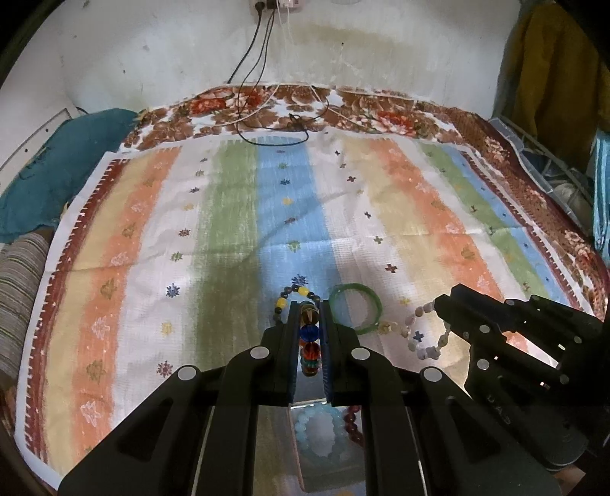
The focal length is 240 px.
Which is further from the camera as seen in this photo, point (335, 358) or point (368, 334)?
point (368, 334)

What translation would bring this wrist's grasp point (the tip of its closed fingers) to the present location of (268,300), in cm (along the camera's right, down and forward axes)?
(-5.4, 3.0, 17.6)

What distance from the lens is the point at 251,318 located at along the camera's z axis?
28.8 cm

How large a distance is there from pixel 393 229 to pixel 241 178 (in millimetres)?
322

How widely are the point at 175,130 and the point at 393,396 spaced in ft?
2.715

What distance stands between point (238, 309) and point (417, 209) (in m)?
0.389

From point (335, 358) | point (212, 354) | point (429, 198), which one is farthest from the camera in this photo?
point (429, 198)

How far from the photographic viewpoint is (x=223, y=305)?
29.3cm

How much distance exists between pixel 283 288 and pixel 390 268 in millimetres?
166

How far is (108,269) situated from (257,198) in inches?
12.40

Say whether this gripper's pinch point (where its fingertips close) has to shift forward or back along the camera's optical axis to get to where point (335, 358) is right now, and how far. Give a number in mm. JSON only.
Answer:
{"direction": "back", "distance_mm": 51}

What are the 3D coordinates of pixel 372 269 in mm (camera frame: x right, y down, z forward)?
(96, 27, 346)

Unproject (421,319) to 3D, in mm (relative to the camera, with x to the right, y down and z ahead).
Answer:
(159, 96, 296)

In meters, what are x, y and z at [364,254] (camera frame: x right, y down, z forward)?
(0.088, 0.004, 0.363)

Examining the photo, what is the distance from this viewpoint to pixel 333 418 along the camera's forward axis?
0.703 feet

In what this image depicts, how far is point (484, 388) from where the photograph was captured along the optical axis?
6.9 cm

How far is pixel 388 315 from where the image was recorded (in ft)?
0.987

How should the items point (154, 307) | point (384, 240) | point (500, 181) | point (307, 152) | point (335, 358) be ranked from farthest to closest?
1. point (500, 181)
2. point (307, 152)
3. point (384, 240)
4. point (154, 307)
5. point (335, 358)

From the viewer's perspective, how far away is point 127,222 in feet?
1.207

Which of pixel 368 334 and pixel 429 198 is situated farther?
pixel 429 198

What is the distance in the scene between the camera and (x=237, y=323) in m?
0.280

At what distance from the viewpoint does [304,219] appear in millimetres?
398

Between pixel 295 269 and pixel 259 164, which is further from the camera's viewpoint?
pixel 259 164

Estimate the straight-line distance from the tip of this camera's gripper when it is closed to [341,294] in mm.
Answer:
194

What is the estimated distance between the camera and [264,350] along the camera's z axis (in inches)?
3.13

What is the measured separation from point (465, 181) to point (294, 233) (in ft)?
1.834

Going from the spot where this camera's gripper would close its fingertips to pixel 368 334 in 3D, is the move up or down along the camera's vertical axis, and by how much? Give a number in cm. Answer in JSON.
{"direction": "down", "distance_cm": 7.1}
